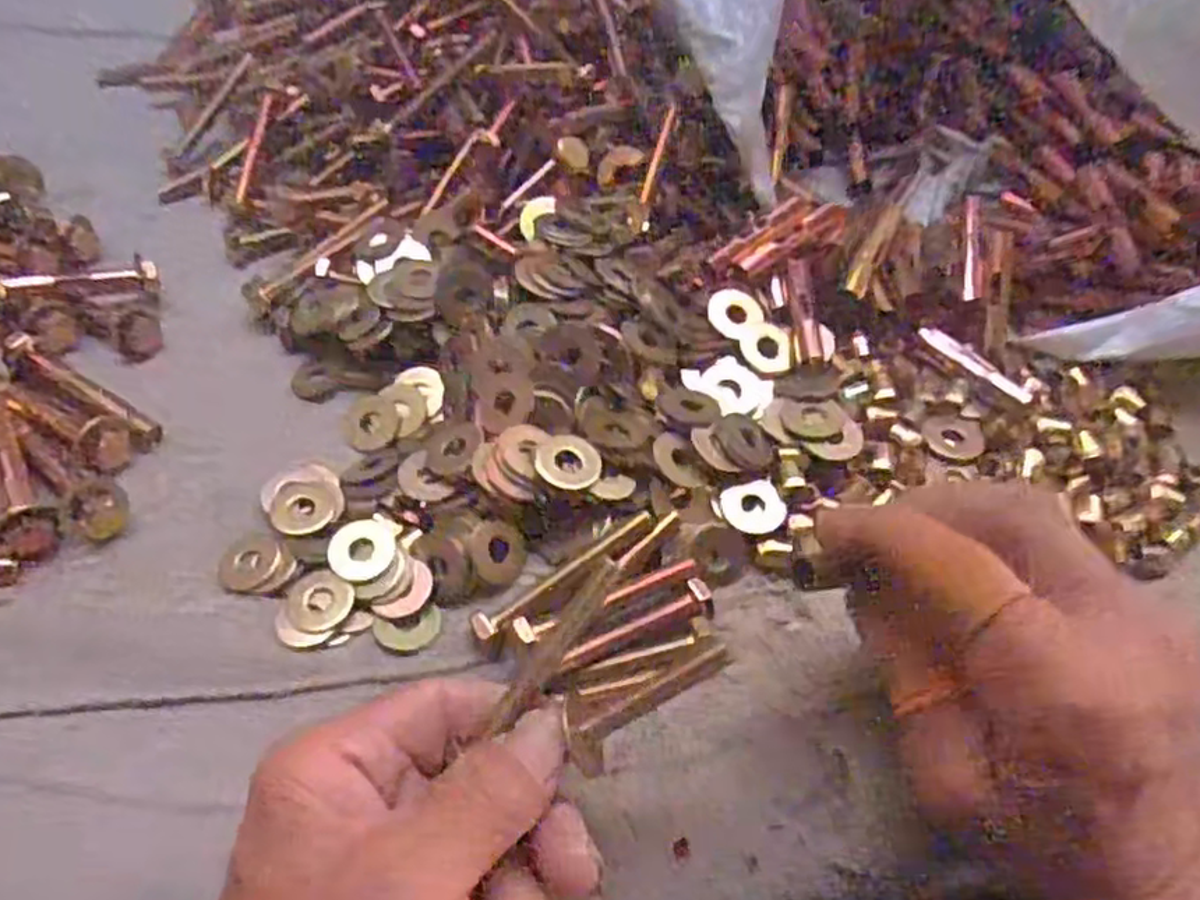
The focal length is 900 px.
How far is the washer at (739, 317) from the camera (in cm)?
32.1
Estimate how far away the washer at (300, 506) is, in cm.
29.6
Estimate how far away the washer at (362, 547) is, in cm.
28.6
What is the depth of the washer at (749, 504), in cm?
29.3
